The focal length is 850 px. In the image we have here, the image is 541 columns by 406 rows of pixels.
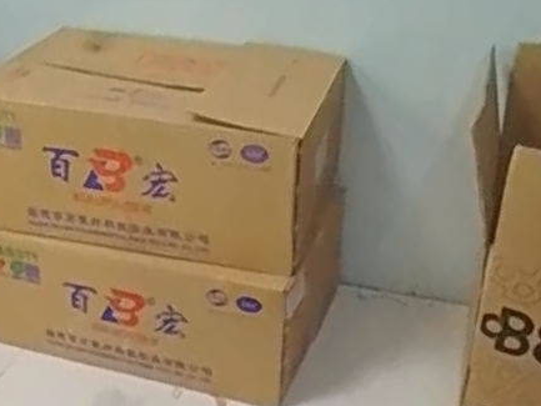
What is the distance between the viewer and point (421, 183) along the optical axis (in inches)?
75.87

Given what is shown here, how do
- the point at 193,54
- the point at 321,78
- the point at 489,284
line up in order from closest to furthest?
the point at 489,284 < the point at 321,78 < the point at 193,54

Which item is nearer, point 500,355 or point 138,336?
point 500,355

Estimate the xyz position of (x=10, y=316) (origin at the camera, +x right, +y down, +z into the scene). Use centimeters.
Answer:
(-54.6, 23.9, 176.6)

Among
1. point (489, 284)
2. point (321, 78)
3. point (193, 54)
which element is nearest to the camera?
point (489, 284)

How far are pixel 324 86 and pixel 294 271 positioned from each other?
0.354 m

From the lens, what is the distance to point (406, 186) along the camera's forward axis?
1.956 metres

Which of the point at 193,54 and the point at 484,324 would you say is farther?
the point at 193,54

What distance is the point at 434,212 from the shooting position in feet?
6.515

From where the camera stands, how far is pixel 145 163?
60.55 inches

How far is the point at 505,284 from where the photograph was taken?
1398 mm

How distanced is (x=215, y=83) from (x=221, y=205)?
242mm

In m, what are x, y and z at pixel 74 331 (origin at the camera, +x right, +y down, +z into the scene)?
(-0.402, 0.263, 1.723)

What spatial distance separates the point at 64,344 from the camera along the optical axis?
5.697 ft

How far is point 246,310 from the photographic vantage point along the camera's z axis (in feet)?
5.133

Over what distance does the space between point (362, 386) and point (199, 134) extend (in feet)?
2.042

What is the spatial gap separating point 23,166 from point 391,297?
0.882 metres

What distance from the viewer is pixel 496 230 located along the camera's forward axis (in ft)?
4.493

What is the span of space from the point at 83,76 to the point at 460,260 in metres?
0.995

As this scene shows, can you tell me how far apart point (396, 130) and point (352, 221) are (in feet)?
0.772

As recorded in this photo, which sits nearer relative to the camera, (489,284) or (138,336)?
(489,284)

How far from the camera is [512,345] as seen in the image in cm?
145.8

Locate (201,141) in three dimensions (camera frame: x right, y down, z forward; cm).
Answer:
(-12.1, -10.8, 149.2)
